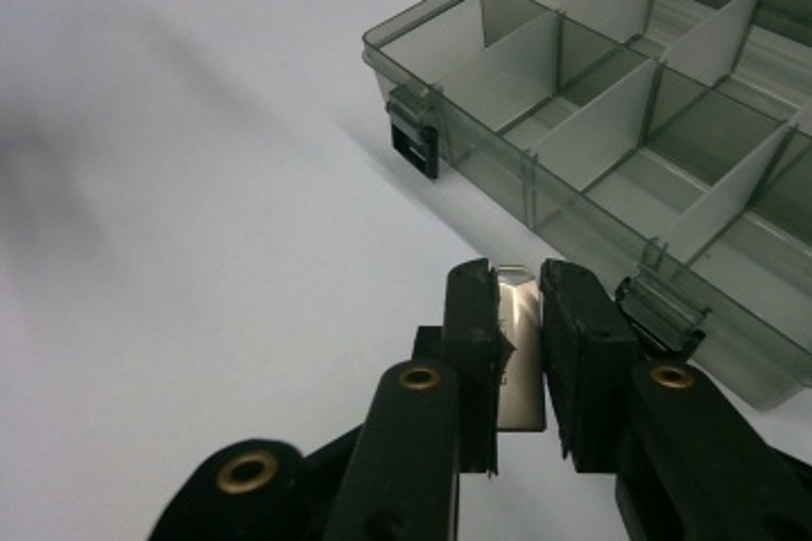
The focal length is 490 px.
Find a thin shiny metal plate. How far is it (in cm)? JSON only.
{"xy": [519, 308], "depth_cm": 9.5}
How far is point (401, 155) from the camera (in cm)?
21.0
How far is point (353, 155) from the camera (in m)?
0.22
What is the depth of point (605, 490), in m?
0.14
